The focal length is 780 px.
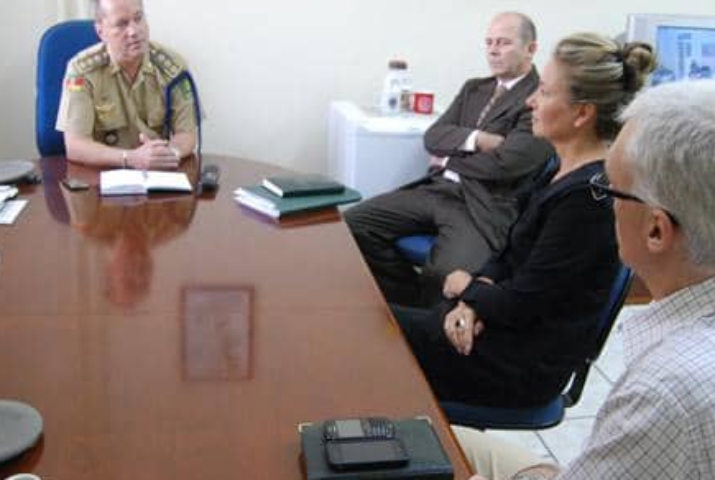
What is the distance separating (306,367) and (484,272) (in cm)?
79

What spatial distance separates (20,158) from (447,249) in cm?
194

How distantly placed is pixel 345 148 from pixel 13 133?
142 centimetres

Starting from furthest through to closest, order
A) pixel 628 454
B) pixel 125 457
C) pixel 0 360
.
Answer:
pixel 0 360
pixel 125 457
pixel 628 454

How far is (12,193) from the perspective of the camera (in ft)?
7.10

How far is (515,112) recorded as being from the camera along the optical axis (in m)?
2.83

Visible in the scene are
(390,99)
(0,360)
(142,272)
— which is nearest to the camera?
(0,360)

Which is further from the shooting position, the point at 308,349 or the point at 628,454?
the point at 308,349

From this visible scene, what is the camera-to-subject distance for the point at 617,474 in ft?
2.78

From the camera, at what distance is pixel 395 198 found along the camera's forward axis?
2.93 meters

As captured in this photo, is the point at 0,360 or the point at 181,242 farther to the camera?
the point at 181,242

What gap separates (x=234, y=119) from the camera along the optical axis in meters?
3.45

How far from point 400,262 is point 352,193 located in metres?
0.63

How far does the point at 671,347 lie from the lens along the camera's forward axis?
0.89 metres

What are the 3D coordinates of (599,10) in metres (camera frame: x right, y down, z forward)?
(1.11, -1.05, 3.54)

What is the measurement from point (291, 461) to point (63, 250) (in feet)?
3.17

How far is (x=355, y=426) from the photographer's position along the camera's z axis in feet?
3.56

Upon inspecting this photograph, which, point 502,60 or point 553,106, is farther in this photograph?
point 502,60

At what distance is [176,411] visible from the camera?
3.81 feet

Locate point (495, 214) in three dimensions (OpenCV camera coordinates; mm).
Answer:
(471, -87, 2658)

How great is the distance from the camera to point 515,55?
2921 mm

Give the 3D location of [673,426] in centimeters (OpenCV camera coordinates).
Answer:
(33, 20, 82)

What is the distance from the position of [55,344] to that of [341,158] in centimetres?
204
